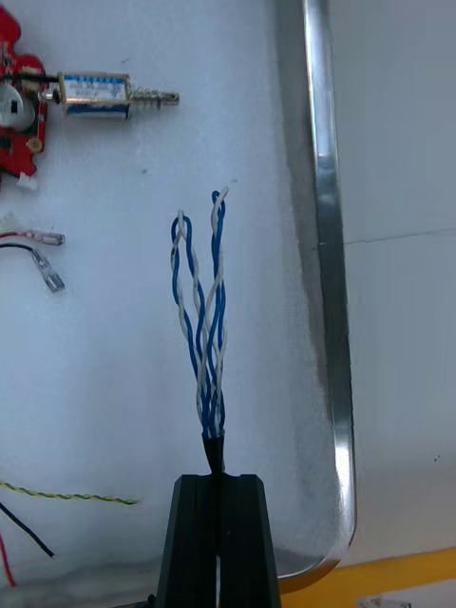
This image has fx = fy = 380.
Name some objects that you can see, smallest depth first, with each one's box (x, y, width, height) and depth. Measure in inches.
black wire: [0, 72, 59, 12], 6.2 in
wire with clear connector: [0, 229, 65, 17], 7.2 in
wire with clear connector: [0, 242, 65, 51], 7.3 in
metal tray: [0, 0, 355, 607], 7.8 in
yellow green twisted wire: [0, 480, 140, 26], 7.9 in
black wire: [0, 503, 54, 55], 8.1 in

